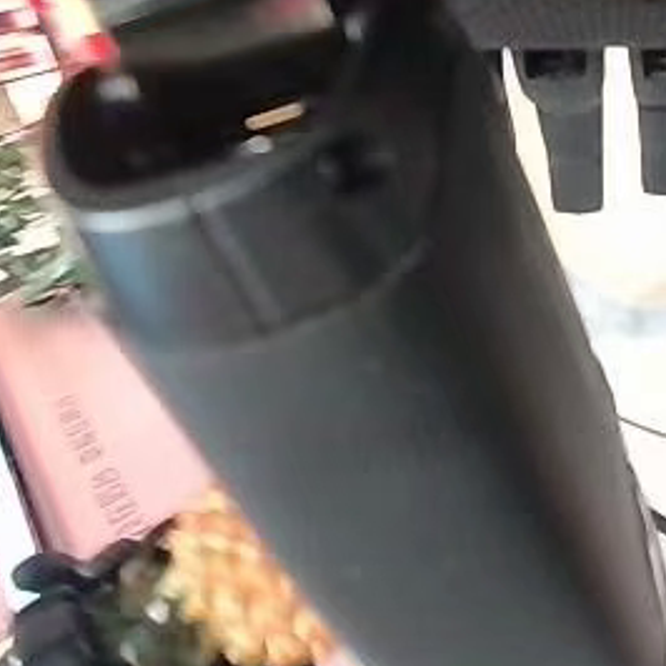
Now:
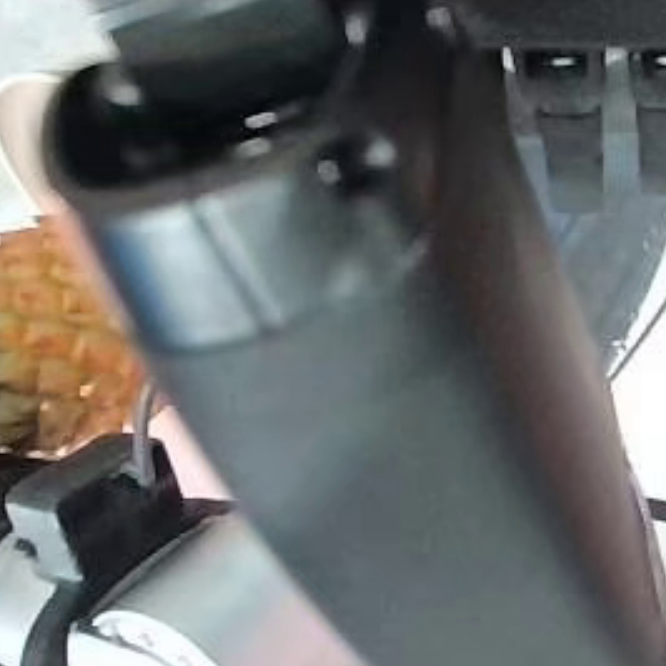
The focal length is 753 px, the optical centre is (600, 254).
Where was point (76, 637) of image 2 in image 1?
hidden
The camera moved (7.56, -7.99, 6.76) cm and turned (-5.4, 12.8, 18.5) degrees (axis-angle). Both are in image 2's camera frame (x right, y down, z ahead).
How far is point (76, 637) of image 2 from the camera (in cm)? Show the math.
Match in image 1: hidden, so can't triangulate
Depth by eye ≈ 21.7 cm
